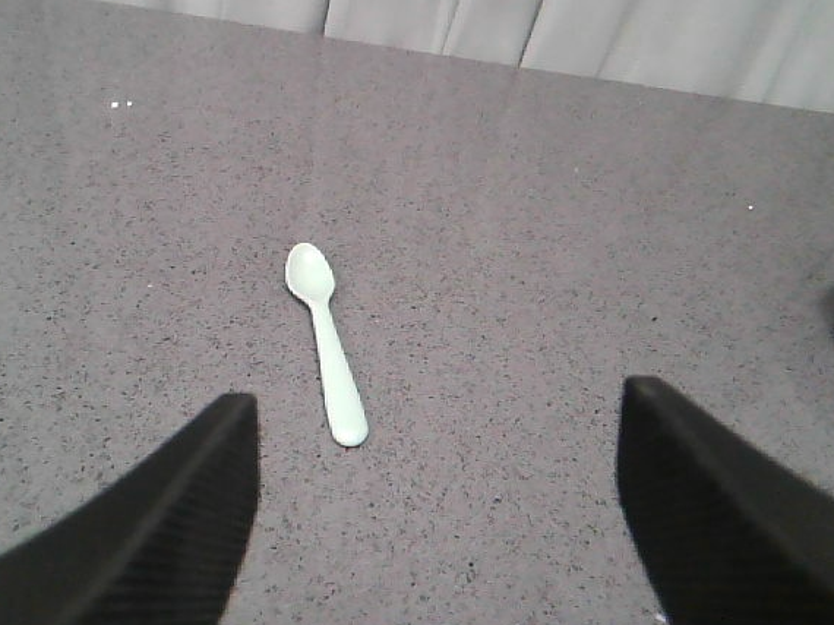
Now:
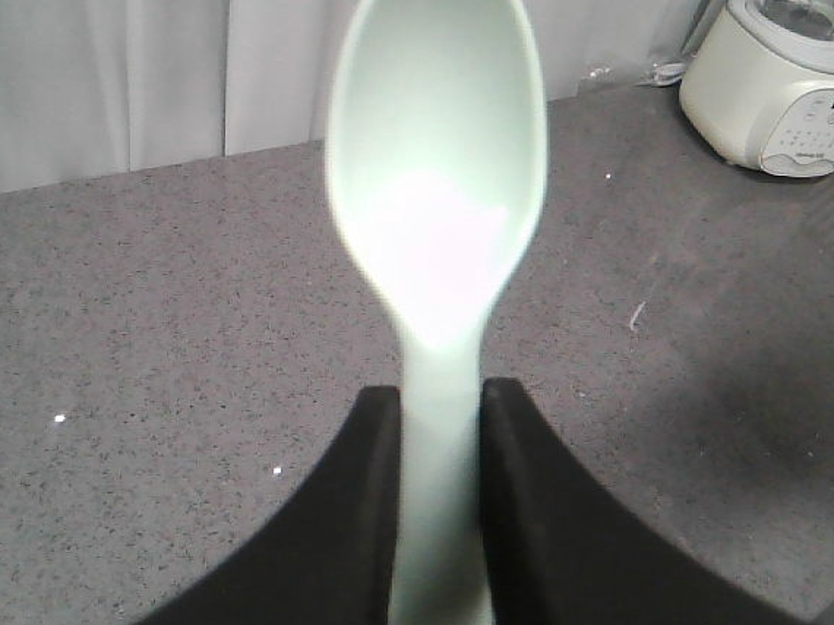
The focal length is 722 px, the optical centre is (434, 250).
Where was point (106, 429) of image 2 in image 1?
[388, 204]
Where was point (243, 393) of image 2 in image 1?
[503, 222]
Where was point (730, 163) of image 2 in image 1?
out of view
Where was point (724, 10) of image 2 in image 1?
out of view
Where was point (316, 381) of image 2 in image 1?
[569, 237]
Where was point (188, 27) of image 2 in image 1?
out of view
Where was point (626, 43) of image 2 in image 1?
out of view
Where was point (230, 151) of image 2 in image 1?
[527, 63]
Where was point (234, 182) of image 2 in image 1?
[526, 85]
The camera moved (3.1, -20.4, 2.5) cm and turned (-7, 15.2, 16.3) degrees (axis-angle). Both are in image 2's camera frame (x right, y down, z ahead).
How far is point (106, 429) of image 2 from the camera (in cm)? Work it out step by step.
In image 1: (388, 204)
Lens distortion: small
Corrected for the turn = (388, 204) rotated by (7, -15.2, -16.3) degrees = (163, 154)
Parallax in y = 154 - 429 = -275 px
Pixels from centre = 154 - 250 = -96 px
Depth = (focal length * move down - pixels from centre * move ahead) / parallax = (722 * (-20.4) - (-96) * 2.5) / (-275) = (-14728.8 - (-240)) / (-275) = -14488.8 / (-275) = 52.7 cm
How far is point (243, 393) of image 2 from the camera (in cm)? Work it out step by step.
In image 1: (503, 222)
Lens distortion: small
Corrected for the turn = (503, 222) rotated by (7, -15.2, -16.3) degrees = (288, 141)
Parallax in y = 141 - 393 = -252 px
Pixels from centre = 141 - 250 = -109 px
Depth = (focal length * move down - pixels from centre * move ahead) / parallax = (722 * (-20.4) - (-109) * 2.5) / (-252) = (-14728.8 - (-272.5)) / (-252) = -14456.3 / (-252) = 57.4 cm
